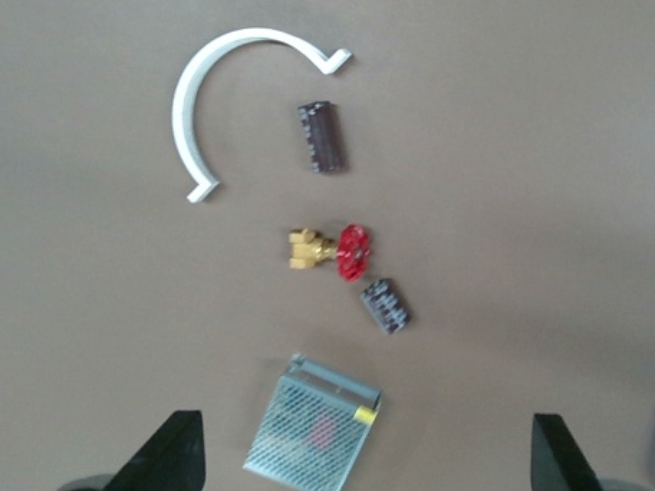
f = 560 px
**how do i move the hand so it points straight at the dark electrolytic capacitor @ column 319, row 118, left/right and up/down
I need it in inches. Roughly is fine. Return JSON. Use signs: + is right and up.**
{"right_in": -3, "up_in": 5}

**is the gripper right of the white curved clip
Return JSON.**
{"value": true}

**Camera distance of the dark electrolytic capacitor @ column 319, row 118 in inches? Roughly is fine. Return JSON.**
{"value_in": 20}

**From the hand camera, give the white curved clip's vertical offset from the gripper centerline. I need it in inches. Roughly is fine. Return JSON. Positive means up.**
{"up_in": 7}

